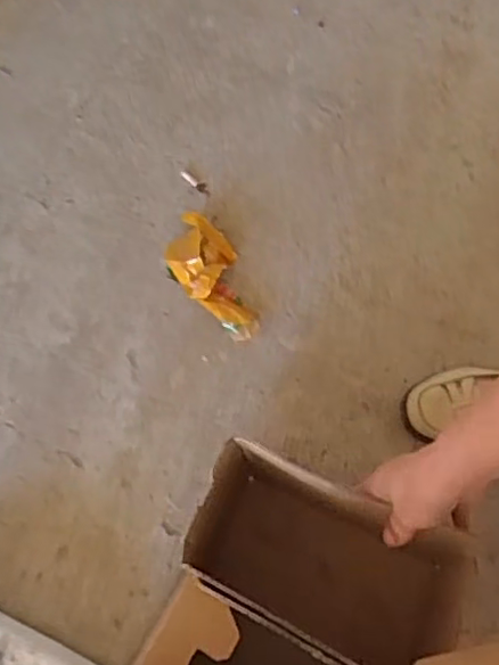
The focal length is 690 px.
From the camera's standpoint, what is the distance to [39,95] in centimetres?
109.0

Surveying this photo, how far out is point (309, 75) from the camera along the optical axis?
1.15 m

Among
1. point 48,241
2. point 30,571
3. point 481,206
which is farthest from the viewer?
point 481,206

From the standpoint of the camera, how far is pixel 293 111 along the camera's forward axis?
1.11 meters

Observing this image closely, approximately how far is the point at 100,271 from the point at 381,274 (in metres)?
0.41

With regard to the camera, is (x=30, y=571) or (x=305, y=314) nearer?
(x=30, y=571)

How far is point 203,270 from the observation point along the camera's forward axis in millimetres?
929

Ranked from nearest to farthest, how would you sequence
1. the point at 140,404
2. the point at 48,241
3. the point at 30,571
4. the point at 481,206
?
the point at 30,571 < the point at 140,404 < the point at 48,241 < the point at 481,206

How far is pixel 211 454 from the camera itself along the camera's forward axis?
869 mm

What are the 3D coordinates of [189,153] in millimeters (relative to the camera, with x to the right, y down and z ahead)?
(-94, -281, 1060)

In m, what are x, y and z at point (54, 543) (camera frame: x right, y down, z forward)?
(-0.226, 0.243, 0.810)

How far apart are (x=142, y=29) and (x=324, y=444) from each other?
783 millimetres

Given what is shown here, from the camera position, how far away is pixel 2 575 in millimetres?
789

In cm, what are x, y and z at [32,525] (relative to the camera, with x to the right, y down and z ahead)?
(-25.4, 22.4, 81.6)

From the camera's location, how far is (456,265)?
1.03 metres

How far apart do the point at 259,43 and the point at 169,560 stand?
857 millimetres

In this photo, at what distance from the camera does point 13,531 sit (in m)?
0.81

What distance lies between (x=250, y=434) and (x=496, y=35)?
0.90 metres

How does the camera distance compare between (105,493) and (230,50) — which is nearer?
(105,493)

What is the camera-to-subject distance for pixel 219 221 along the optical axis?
0.99 metres

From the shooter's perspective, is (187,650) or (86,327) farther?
(86,327)

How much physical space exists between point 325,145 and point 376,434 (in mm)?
477

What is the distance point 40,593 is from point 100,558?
0.243ft
